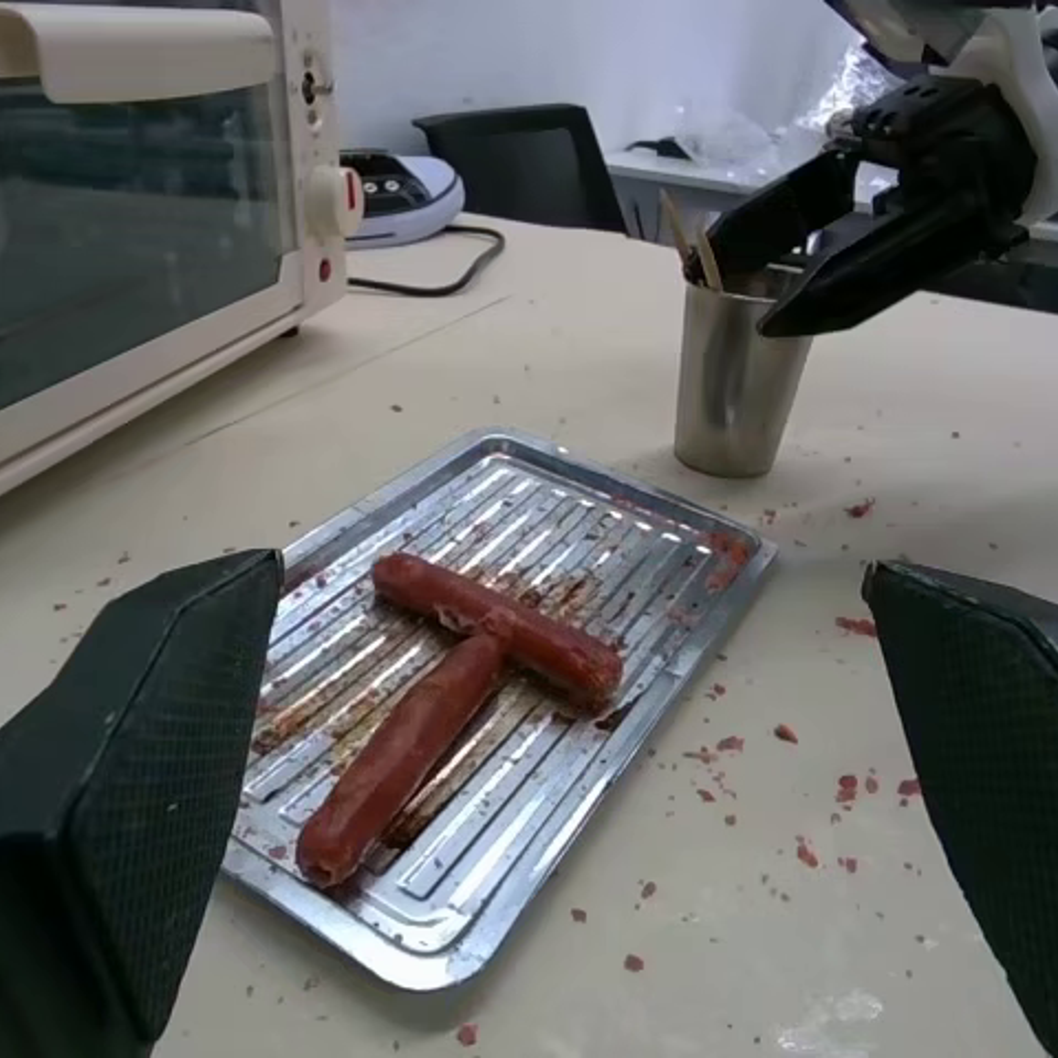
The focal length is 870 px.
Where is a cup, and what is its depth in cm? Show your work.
Position in the image: (739, 380)
Endpoints: (735, 478), (751, 278)
Size in pixels = √((751 - 735)² + (478 - 278)²) = 201 px
True size ≈ 8.7 cm
Distance = focal length · true size / size in pixels = 870 · 8.7 / 201 = 37.7 cm
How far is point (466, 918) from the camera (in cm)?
19.4
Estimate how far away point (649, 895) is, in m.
0.20
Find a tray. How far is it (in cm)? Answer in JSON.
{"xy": [631, 563], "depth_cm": 32.2}
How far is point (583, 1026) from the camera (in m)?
0.17
